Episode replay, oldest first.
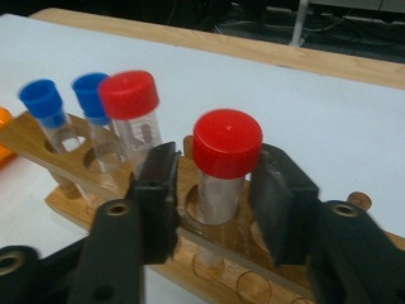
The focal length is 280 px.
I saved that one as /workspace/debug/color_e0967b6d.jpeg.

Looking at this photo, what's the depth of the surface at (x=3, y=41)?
443 millimetres

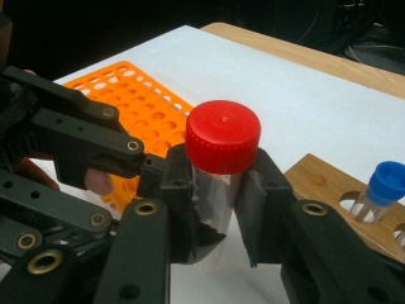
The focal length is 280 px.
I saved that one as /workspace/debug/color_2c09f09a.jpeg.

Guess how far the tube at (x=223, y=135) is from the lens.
73 millimetres

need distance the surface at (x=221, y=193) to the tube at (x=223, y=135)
21 millimetres

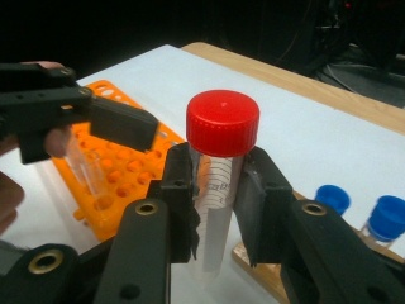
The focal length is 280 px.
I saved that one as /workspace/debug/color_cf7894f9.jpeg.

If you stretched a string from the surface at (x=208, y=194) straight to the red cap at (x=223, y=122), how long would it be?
25 millimetres

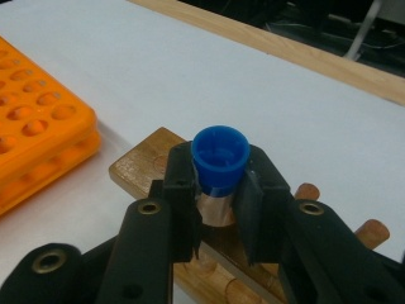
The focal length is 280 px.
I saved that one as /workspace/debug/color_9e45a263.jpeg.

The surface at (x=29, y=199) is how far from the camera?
198 millimetres

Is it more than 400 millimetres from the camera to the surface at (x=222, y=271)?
no

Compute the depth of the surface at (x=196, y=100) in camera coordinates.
285 millimetres

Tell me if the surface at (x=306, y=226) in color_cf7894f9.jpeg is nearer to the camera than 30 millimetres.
no

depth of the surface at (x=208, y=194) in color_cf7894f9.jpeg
81 millimetres

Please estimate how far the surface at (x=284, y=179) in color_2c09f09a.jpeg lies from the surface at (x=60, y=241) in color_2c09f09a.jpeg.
77 millimetres

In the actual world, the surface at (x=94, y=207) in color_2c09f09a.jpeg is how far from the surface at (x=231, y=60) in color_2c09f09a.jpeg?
431 millimetres

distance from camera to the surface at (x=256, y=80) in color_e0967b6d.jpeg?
330 millimetres

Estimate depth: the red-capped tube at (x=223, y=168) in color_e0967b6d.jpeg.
74 millimetres

